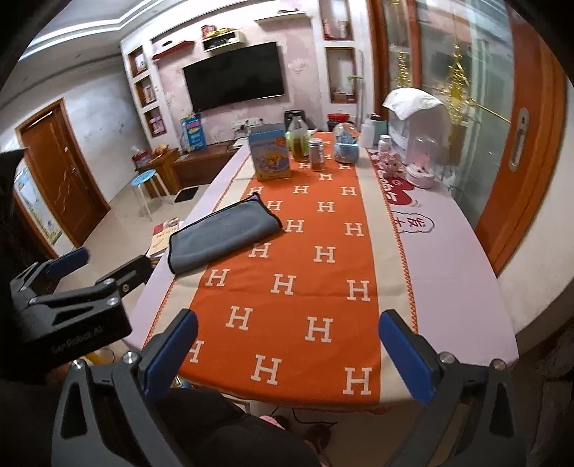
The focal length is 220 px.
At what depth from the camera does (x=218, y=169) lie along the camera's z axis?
2.31 m

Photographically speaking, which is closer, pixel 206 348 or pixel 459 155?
pixel 206 348

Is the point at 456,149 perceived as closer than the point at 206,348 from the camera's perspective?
No

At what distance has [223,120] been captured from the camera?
2215 mm

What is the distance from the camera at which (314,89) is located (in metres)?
1.85

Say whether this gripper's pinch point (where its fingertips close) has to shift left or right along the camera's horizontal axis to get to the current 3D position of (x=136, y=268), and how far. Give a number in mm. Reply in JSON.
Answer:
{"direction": "left", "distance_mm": 108}

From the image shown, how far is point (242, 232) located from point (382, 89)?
1.65m

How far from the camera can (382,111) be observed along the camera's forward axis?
1.41 m

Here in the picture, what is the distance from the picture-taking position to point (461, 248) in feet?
1.42

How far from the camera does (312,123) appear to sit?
2146 millimetres

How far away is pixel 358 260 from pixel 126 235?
2580 millimetres

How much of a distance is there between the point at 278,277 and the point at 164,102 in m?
2.79

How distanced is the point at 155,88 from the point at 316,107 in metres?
1.97

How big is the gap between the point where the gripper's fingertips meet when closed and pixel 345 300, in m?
0.29

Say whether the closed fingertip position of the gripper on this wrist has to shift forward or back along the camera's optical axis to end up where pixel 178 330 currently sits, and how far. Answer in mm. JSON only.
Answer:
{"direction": "back", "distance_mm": 35}

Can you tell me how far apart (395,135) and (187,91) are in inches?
95.93

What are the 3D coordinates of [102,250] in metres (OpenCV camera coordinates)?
(-2.202, 0.043, 1.920)

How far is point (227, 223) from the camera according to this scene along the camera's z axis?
1.925 ft

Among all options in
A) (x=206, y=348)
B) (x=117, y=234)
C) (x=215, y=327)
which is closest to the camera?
(x=206, y=348)

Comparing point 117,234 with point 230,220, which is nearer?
point 230,220

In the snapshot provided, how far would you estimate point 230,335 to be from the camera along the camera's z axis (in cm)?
37.3

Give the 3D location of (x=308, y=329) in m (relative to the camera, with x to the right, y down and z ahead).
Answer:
(0.036, 0.144, 0.366)

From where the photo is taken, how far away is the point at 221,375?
12.60 inches

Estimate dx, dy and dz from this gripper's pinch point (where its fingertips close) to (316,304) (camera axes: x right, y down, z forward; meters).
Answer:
(0.052, 0.071, 0.269)

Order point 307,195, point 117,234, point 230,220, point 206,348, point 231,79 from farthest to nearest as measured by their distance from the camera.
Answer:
point 117,234 > point 231,79 > point 307,195 > point 230,220 > point 206,348

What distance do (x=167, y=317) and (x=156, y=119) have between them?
2870 millimetres

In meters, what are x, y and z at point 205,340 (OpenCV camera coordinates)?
(-0.157, 0.176, 0.369)
